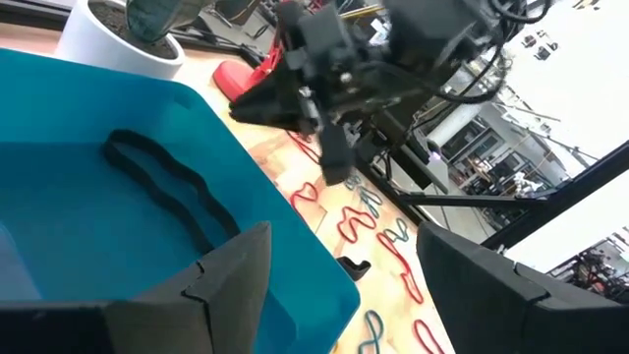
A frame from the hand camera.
Input: Say how the jaws should travel, in their own frame, to arrive at the white plant pot at x=90, y=45.
a) left by 7.1 inches, then down by 2.8 inches, then forward by 6.2 inches
b) left by 7.1 inches, then up by 2.8 inches, then forward by 6.2 inches
c) right by 7.1 inches, then up by 2.8 inches, then forward by 6.2 inches
d) right by 7.1 inches, then down by 2.8 inches, then forward by 6.2 inches
Output: b
Input: What left-right shift would put the TCP in line with the teal-blue bin at x=101, y=245?
a) left by 6.2 inches
b) right by 6.2 inches
Output: a
Input: Is the teal-blue bin at x=101, y=245 still farther away than 1.9 inches along the line the tool tip is pointing?
a) Yes
b) No
Output: a
